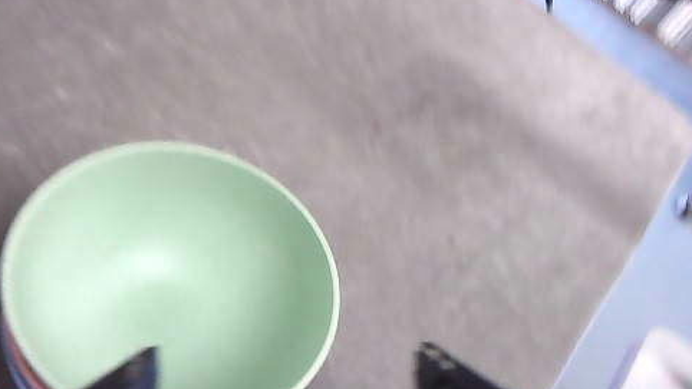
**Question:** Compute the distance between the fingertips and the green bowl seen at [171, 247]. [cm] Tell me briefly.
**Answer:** Looks like 26.4 centimeters.

